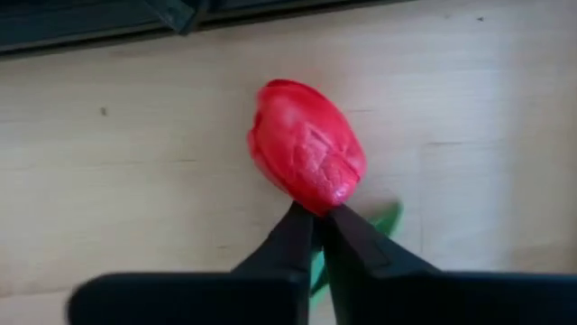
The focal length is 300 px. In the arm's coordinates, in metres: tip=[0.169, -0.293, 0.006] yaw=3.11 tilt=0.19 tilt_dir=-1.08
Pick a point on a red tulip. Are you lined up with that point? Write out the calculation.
Red tulip: at (306, 158)
Spot straight below the gripper: (315, 196)
Gap right in the image ≈ -0.003 m
Gap up in the image ≈ 0.022 m
Image right, in the arm's axes = (cos(yaw), sin(yaw)) = (cos(3.11), sin(3.11)) = (-1.000, 0.032)
Image up, in the arm's axes = (-sin(yaw), cos(yaw)) = (-0.032, -1.000)
Move = gap right × image right + gap up × image up = -0.003 × (-1.000, 0.032) + 0.022 × (-0.032, -1.000) = (0.002, -0.022) m
Goal = tip + move = (0.169, -0.293) + (0.002, -0.022) = (0.171, -0.315) m
Length of the move = √(0.002² + (-0.022)²) = 0.022 m
Lined up (within 0.02 m)? 0.022 ≥ 0.02, so no
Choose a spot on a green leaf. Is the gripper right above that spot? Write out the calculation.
Green leaf: at (388, 221)
Spot straight below the gripper: (315, 196)
Gap right in the image ≈ 0.031 m
Gap up in the image ≈ -0.010 m
Image right, in the arm's axes = (cos(yaw), sin(yaw)) = (cos(3.11), sin(3.11)) = (-1.000, 0.032)
Image up, in the arm's axes = (-sin(yaw), cos(yaw)) = (-0.032, -1.000)
Move = gap right × image right + gap up × image up = 0.031 × (-1.000, 0.032) + (-0.010) × (-0.032, -1.000) = (-0.031, 0.011) m
Goal = tip + move = (0.169, -0.293) + (-0.031, 0.011) = (0.138, -0.282) m
Length of the move = √((-0.031)² + 0.011²) = 0.033 m
Lined up (within 0.02 m)? 0.033 ≥ 0.02, so no
